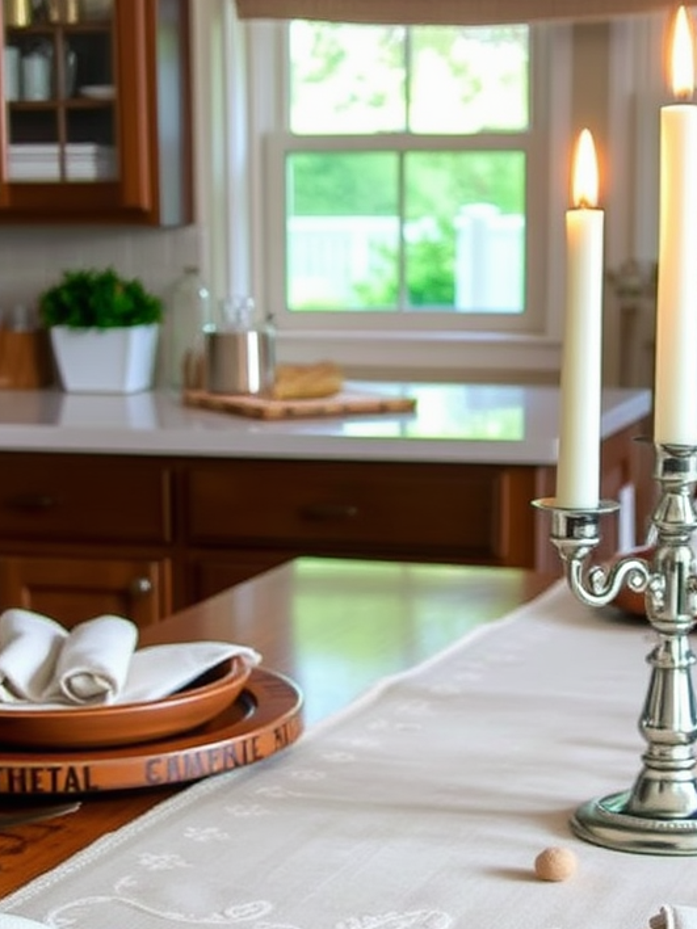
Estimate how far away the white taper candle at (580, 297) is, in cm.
121.6
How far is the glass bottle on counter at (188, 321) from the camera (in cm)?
422.3
